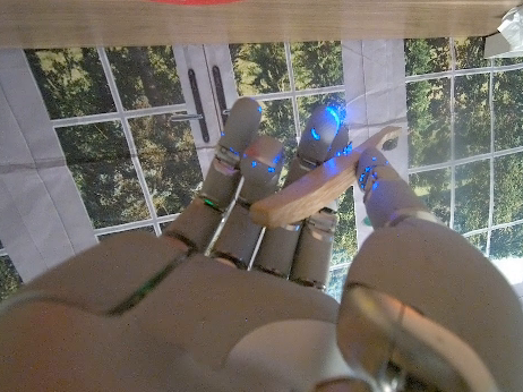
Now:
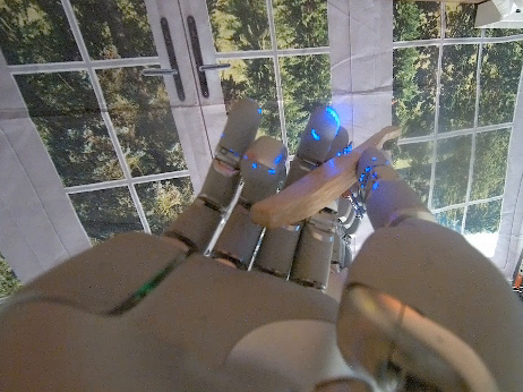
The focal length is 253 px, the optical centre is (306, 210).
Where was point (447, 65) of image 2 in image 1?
[460, 94]
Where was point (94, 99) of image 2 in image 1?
[125, 145]
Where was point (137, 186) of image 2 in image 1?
[162, 225]
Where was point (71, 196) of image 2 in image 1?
[100, 237]
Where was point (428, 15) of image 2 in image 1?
[438, 50]
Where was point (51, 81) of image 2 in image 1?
[88, 131]
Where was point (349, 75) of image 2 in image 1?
[364, 109]
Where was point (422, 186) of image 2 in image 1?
[442, 212]
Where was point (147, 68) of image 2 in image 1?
[175, 114]
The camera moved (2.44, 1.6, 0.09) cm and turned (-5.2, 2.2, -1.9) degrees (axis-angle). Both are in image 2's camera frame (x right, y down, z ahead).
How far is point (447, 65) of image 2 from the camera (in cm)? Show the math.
Same point in image 1: (460, 94)
Lens distortion: small, but non-square pixels can throw off triangulation
Depth ≈ 61.3 cm
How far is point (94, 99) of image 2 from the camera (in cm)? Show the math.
Same point in image 1: (125, 145)
Lens distortion: small, but non-square pixels can throw off triangulation
Depth ≈ 46.3 cm
